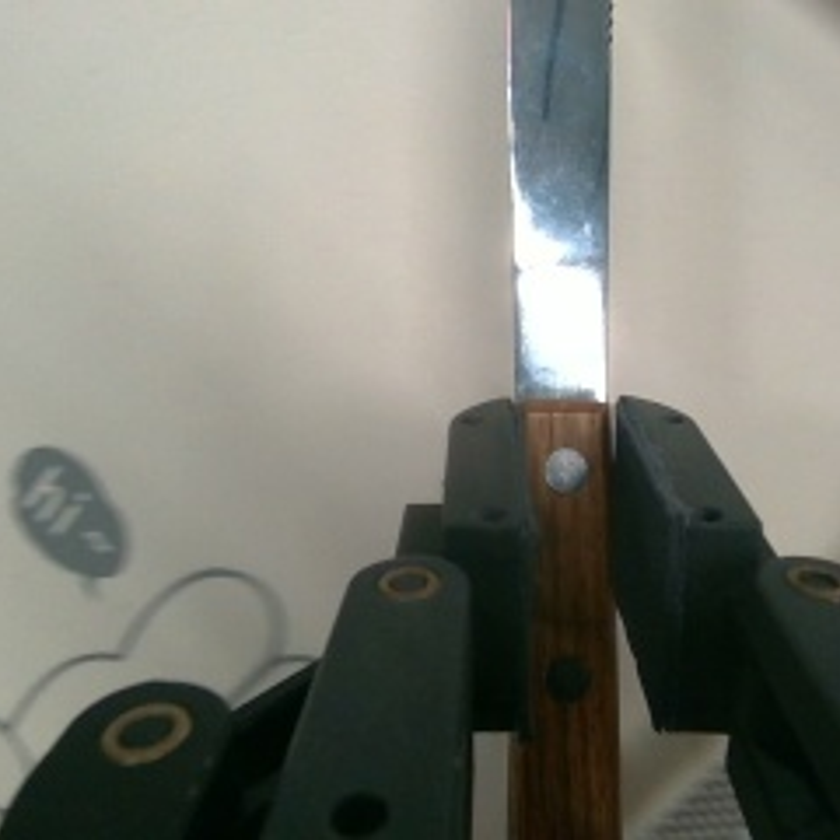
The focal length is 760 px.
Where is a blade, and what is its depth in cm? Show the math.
Pixel: (544, 148)
Edge pixels: (516, 201), (607, 201)
Apparent size = 607 - 516 = 91 px
Actual size: about 1.1 cm
Depth = focal length * actual size / apparent size = 760 * 1.1 / 91 = 9.2 cm
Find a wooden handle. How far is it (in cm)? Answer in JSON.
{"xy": [565, 761], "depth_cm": 9.1}
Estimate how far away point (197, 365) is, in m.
0.154
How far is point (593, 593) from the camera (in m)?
0.093
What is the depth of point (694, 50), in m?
0.148
